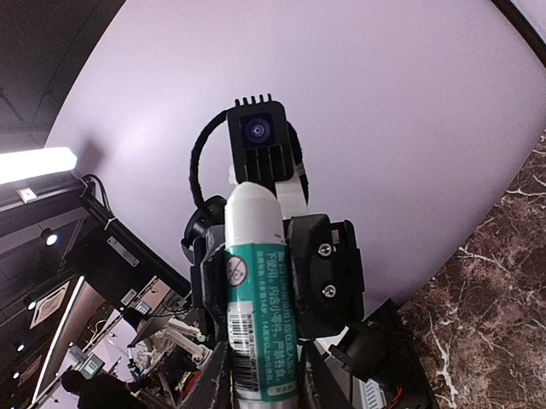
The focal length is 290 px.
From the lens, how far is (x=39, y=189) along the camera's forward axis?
45.9 centimetres

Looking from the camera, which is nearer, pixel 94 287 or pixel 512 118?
pixel 512 118

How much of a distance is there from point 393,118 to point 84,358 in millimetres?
3589

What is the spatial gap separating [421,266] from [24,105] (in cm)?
323.0

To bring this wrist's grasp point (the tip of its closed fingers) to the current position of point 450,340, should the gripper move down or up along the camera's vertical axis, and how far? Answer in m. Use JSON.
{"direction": "down", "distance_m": 0.169}

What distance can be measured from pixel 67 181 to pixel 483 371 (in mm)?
844

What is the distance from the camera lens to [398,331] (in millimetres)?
496

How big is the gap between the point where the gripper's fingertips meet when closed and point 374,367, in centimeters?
36.4

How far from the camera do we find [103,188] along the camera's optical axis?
62.5 cm

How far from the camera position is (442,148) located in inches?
20.25

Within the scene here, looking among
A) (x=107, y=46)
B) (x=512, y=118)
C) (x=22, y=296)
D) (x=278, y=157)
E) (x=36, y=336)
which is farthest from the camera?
(x=36, y=336)

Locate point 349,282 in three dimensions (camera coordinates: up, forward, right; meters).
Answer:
(-0.043, 0.156, 0.047)

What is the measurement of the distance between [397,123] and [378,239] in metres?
0.239

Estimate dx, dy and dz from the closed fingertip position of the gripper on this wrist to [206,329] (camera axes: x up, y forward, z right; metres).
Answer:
(-0.014, 0.050, -0.031)

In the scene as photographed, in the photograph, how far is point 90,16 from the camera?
2.012 m

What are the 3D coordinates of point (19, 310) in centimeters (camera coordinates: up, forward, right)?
(-156.6, 306.9, -364.8)

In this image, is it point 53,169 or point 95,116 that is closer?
point 53,169

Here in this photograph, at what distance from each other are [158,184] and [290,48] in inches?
15.50

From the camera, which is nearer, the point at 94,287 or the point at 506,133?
the point at 506,133

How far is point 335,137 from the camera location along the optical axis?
544 millimetres

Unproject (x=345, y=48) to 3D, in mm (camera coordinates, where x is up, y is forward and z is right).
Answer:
(308, 504, 156)

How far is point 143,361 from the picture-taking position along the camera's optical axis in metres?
2.907

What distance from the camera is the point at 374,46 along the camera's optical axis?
19.49 inches

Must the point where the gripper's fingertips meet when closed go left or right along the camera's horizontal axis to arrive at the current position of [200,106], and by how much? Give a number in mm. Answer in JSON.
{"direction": "left", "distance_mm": 130}

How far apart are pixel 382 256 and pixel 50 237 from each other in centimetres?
362.1

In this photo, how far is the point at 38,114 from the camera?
90.71 inches

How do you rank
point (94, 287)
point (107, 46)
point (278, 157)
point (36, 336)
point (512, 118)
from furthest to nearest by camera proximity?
point (36, 336)
point (94, 287)
point (107, 46)
point (512, 118)
point (278, 157)
